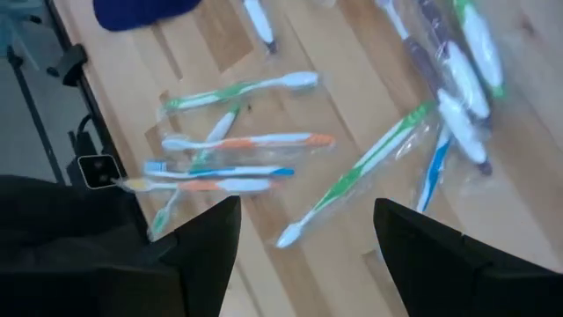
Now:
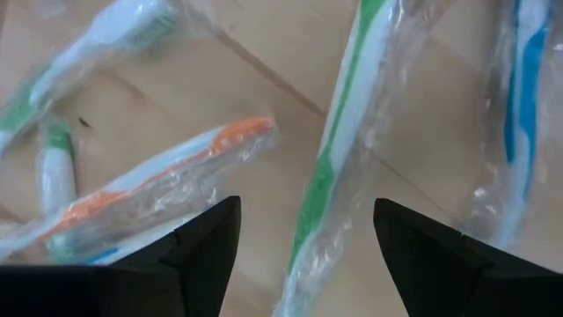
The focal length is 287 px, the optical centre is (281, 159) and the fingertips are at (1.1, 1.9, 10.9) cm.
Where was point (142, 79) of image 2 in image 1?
[287, 102]
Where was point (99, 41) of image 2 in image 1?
[282, 83]
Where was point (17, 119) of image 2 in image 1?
[225, 94]
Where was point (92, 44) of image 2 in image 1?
[279, 83]
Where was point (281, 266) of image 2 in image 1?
[307, 205]
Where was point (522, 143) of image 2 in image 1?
[427, 185]
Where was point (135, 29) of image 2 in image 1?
[298, 85]
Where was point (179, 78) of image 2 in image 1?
[302, 108]
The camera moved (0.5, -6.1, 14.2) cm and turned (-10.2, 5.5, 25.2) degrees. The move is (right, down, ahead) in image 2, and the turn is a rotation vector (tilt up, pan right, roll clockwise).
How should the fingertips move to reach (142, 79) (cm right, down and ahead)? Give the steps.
Match in image 1: (287, 102)
Lens distortion: small
Corrected for the turn = (287, 102) rotated by (10.2, -5.5, -25.2) degrees = (222, 57)
Parallax in x = 222 - 142 = 80 px
Pixels from centre = 222 - 281 = -59 px
Depth = (focal length * move right - pixels from centre * move ahead) / parallax = (287 * 0.5 - (-59) * 14.2) / 80 = (143.5 - (-837.8)) / 80 = 981.3 / 80 = 12.3 cm
Right of the camera = (x - centre x) * depth / focal length = (142 - 281) * 12.3 / 287 = -6.0 cm
Down from the camera = (y - centre y) * depth / focal length = (79 - 159) * 12.3 / 287 = -3.4 cm
From the fingertips = (right, down, depth) - fingertips = (-6.0, -3.4, 12.3) - (1.1, 1.9, 10.9) = (-7.1, -5.3, 1.4) cm
Would closing now pinch that exact spot? no
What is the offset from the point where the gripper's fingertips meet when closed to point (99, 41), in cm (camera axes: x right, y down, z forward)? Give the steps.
Match in image 1: (282, 83)
Lens distortion: small
Corrected for the turn = (282, 83) rotated by (10.2, -5.5, -25.2) degrees = (208, 39)
Parallax in x = 208 - 99 = 109 px
Pixels from centre = 208 - 281 = -73 px
Depth = (focal length * move right - pixels from centre * move ahead) / parallax = (287 * 0.5 - (-73) * 14.2) / 109 = (143.5 - (-1036.6)) / 109 = 1180.1 / 109 = 10.8 cm
Right of the camera = (x - centre x) * depth / focal length = (99 - 281) * 10.8 / 287 = -6.8 cm
Down from the camera = (y - centre y) * depth / focal length = (41 - 159) * 10.8 / 287 = -4.4 cm
From the fingertips = (right, down, depth) - fingertips = (-6.8, -4.4, 10.8) - (1.1, 1.9, 10.9) = (-7.9, -6.3, -0.1) cm
Would closing now pinch that exact spot? no
